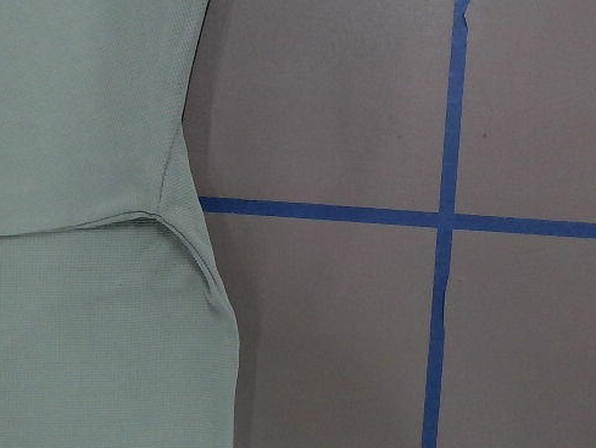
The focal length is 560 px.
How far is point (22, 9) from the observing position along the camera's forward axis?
37.0 centimetres

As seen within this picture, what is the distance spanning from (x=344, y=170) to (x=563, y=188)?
0.142 meters

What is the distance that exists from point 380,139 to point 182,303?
16.6cm

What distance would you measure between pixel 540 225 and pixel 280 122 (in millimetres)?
180

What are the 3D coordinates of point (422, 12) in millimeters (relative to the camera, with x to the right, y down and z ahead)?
(81, -137, 358)

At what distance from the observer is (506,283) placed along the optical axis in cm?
36.0

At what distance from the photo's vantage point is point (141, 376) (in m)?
0.371

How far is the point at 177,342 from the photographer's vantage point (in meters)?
0.369

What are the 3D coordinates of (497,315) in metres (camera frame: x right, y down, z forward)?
(0.129, 0.059, 0.361)

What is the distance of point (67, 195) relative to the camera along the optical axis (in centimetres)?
37.0

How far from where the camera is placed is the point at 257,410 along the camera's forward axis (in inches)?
14.59

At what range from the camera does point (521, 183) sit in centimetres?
35.8

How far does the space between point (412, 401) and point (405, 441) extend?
2.6 cm

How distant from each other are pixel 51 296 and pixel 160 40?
179 mm

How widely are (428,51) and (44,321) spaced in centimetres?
30.4

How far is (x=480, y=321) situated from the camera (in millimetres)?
362

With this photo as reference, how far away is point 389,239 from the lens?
1.192 feet

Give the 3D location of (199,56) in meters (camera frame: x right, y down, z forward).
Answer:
(-0.065, -0.109, 0.368)
